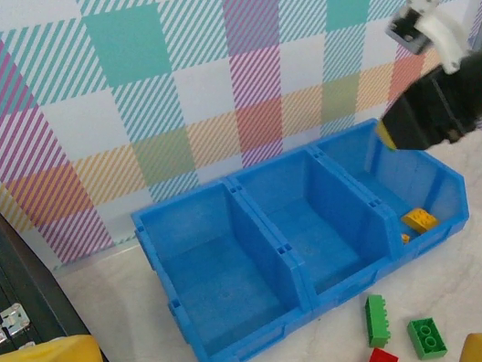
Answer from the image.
Is it at most 50 centimetres in a straight line from the gripper's fingertips to the black case at (x=21, y=281)? (Y/N)
=> Y
Tell me whether the green lego at (x=429, y=345) has to head closer to the camera or farther from the camera to reach the black case at (x=21, y=281).
=> closer
To reach where the blue tray at (x=256, y=251) sits, must the black case at (x=21, y=281) move closer to the camera or farther from the camera?
=> farther
To put the blue tray at (x=256, y=251) where the black case at (x=21, y=281) is, should it go right or left in the photo?
=> left
If the robot picked up the green lego at (x=429, y=345), would it need to carry it left or right to reach the blue tray at (x=256, y=251)?
=> left
Answer down or up: on screen, which way is the black case at (x=21, y=281) from the green lego at (x=429, y=345)?
=> up
To get the green lego at (x=429, y=345) to the blue tray at (x=256, y=251), which way does it have to go in the frame: down or up?
=> up
